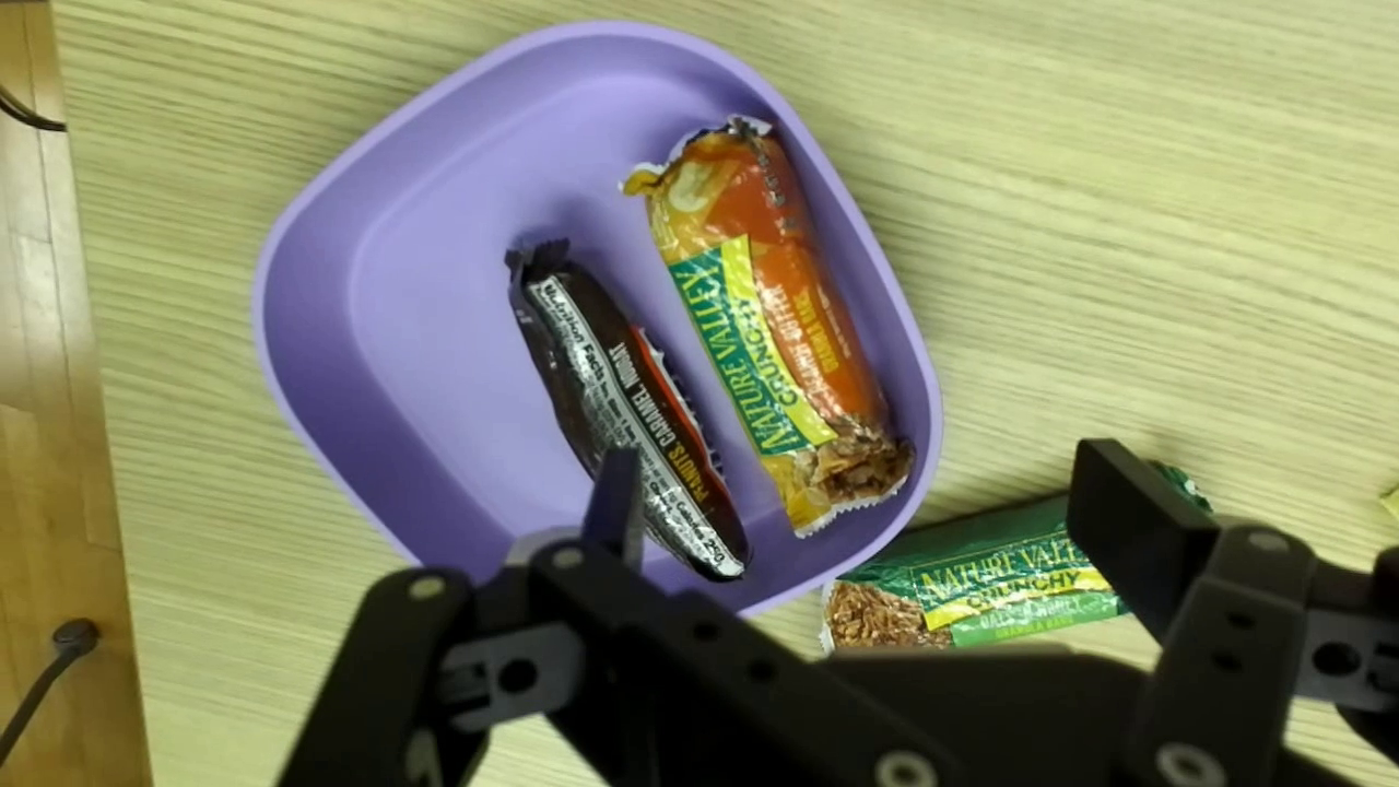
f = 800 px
Which side of the dark brown candy bar at pixel column 623, row 406, left or right in the camera view, faces away from the green granola bar at pixel column 1006, row 580?
1) left
2) right
-> 1
If the green granola bar at pixel column 1006, row 580 were exchanged with the dark brown candy bar at pixel column 623, row 406, would the green granola bar at pixel column 1006, row 580 have to travel rightward in the camera's view?
1) no
2) yes
-> 1
